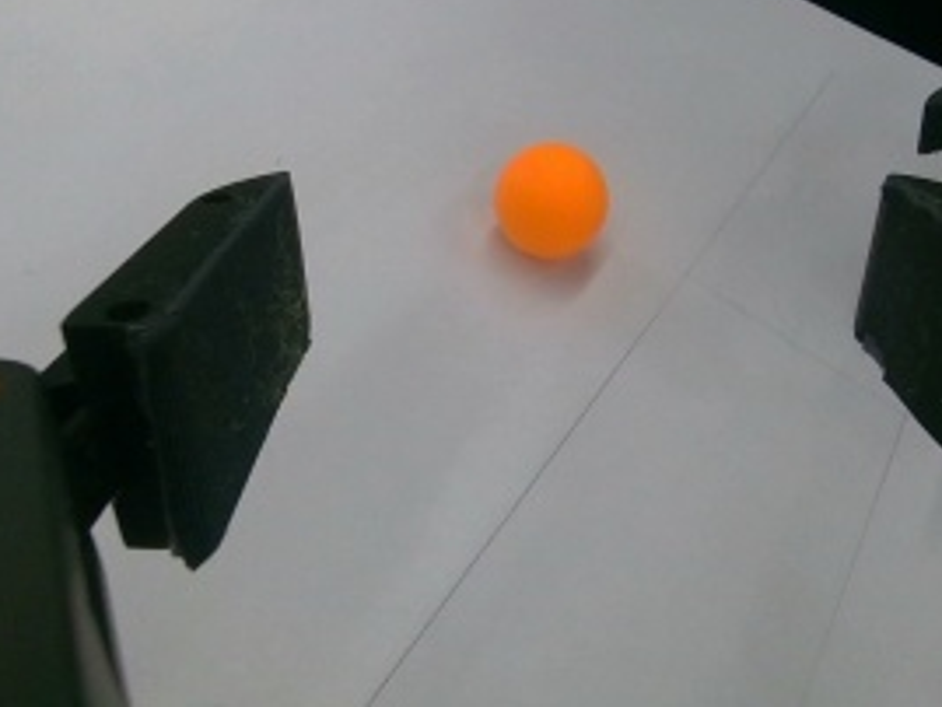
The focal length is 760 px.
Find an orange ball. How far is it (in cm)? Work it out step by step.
Location: (548, 190)
Edges: (495, 201), (607, 201)
Span in pixels = 607 − 495 = 112 px
Actual span ≈ 3.8 cm
Distance = focal length × actual span ÷ span in pixels = 760 × 3.8 ÷ 112 = 25.8 cm
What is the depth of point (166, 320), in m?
0.07
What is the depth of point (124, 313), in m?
0.07
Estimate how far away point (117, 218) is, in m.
0.25
